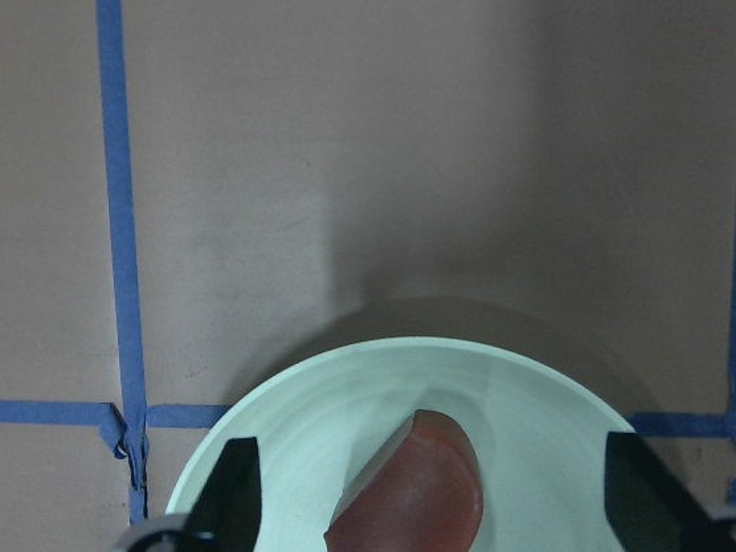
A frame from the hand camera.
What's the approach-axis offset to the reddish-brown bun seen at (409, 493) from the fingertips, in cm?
Around 3.9 centimeters.
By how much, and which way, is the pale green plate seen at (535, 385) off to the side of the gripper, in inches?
1.7 inches to the right.
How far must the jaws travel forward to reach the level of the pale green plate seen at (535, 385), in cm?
Around 6.1 centimeters.
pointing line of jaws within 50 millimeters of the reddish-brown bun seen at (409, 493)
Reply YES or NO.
YES.
